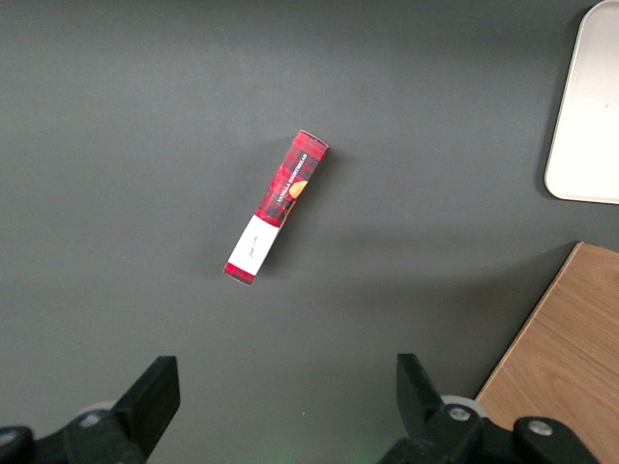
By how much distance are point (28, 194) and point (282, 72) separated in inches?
15.93

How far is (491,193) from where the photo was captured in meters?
0.541

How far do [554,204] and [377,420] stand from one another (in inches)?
17.81

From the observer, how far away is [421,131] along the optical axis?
51.6 cm

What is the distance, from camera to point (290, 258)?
567 mm

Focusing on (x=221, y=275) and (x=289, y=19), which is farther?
(x=221, y=275)

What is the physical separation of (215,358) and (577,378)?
51.2 centimetres

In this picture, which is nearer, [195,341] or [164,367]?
[164,367]

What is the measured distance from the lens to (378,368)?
625 mm

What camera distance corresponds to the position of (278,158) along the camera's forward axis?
52.5 cm

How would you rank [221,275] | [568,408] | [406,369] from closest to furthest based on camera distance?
1. [406,369]
2. [568,408]
3. [221,275]

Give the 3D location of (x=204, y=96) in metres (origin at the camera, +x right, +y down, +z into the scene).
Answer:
(-0.145, -0.190, 0.504)

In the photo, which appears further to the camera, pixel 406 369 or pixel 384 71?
pixel 384 71

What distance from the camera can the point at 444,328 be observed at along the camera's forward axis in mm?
602

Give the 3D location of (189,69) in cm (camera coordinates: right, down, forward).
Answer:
(-16.3, -22.3, 49.5)

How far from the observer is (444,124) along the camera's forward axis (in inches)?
20.24

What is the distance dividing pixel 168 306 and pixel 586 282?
1.998 ft

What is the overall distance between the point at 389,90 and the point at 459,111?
0.102m

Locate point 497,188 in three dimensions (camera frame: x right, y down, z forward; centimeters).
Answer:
(26.8, -7.0, 53.9)

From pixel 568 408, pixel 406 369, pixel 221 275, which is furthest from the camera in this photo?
pixel 221 275

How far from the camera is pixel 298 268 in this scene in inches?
22.44

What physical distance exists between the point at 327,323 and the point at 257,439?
0.845 feet

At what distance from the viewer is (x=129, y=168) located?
1.737 ft
